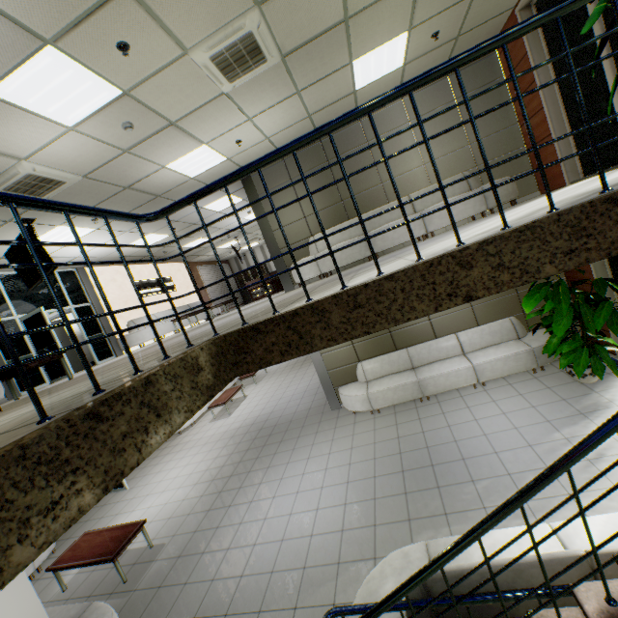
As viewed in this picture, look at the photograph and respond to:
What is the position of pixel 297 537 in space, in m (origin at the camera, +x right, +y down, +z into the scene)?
(-0.17, 3.52, 4.77)

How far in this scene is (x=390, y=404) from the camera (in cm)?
735

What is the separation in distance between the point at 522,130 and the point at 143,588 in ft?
36.2

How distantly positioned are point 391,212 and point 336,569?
664 centimetres

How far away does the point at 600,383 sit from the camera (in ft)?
18.2

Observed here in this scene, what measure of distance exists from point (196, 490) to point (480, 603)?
261 inches

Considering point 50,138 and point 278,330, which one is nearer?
point 278,330

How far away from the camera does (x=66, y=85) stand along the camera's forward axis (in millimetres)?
3646

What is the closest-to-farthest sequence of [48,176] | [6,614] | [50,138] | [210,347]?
[210,347]
[6,614]
[50,138]
[48,176]

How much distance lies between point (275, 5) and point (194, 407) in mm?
4597

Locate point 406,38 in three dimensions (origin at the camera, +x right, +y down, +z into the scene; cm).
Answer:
(163, -454, 518)

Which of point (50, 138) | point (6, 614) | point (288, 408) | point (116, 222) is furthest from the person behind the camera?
point (288, 408)

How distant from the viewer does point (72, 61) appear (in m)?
3.39

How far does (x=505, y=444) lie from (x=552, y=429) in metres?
0.77

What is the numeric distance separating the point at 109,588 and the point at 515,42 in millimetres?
12151

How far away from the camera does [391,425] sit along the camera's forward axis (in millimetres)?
6777

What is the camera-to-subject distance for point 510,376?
6.89m

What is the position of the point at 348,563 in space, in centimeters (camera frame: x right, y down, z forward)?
(51, 333, 405)

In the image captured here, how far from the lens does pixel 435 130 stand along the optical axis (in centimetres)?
693

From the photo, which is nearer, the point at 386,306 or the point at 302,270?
the point at 386,306

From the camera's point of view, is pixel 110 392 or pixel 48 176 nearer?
pixel 110 392

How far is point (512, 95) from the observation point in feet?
21.2

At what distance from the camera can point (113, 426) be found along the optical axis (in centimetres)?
119
